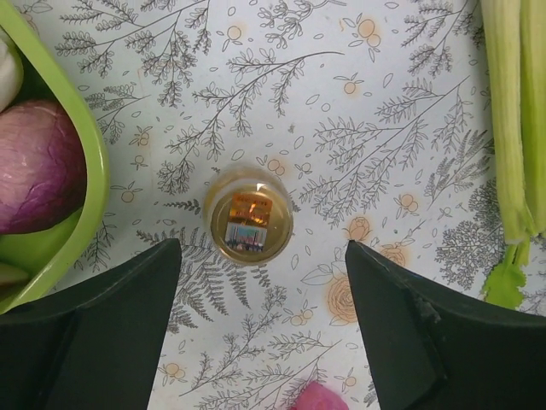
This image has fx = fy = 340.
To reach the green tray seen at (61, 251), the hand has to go left.
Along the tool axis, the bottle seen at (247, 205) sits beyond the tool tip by 12 millimeters.
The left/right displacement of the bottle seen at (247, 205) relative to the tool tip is 7 millimeters left.
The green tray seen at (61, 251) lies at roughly 159 millimeters from the camera.
